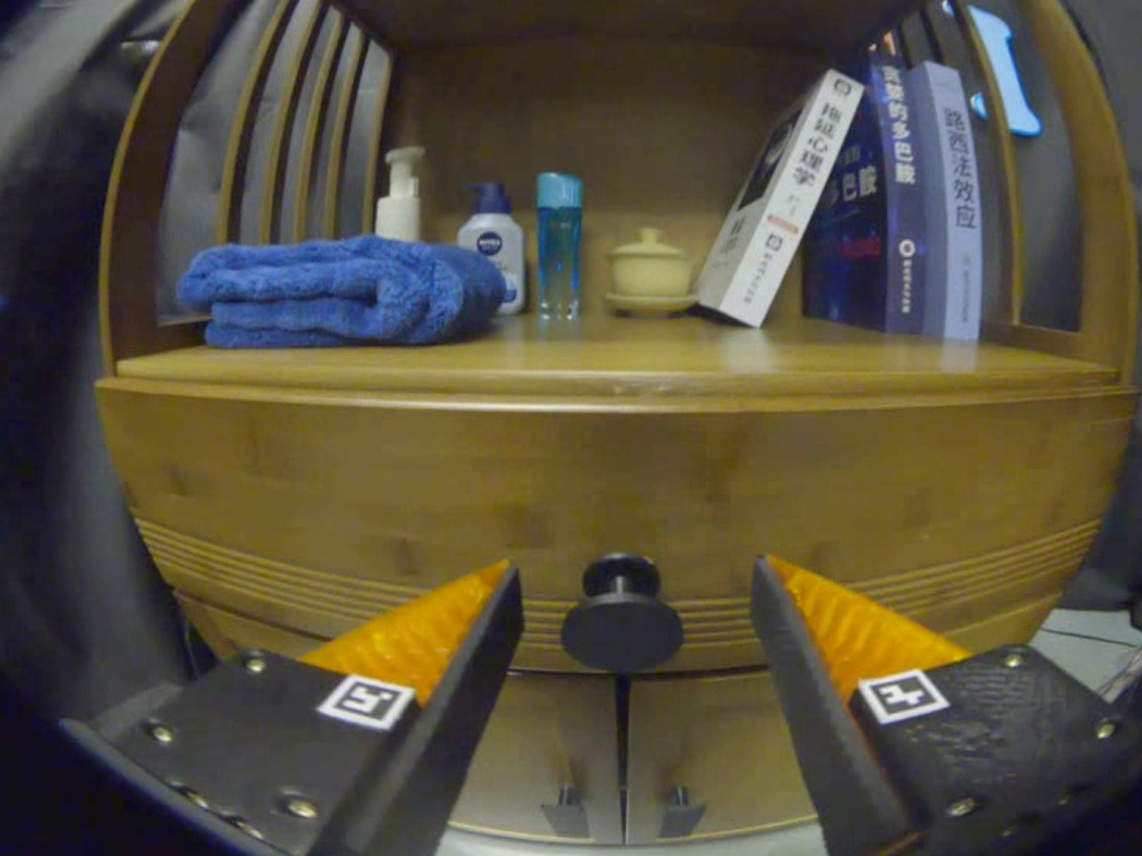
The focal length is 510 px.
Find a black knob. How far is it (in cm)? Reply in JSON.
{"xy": [620, 614], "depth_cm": 12.5}
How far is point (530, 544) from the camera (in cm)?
16.3
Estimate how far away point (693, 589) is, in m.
0.169
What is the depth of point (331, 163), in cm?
35.7
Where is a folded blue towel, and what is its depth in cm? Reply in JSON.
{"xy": [336, 294], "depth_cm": 21.1}
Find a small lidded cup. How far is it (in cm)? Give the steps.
Pixel: (650, 264)
Edges: (608, 271), (693, 271)
Size in the image = 693 − 608 = 85 px
Real size ≈ 6.9 cm
Distance from the camera = focal length × real size ÷ size in the image = 510 × 6.9 ÷ 85 = 41.4 cm
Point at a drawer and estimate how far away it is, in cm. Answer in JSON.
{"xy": [616, 496], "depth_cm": 16.2}
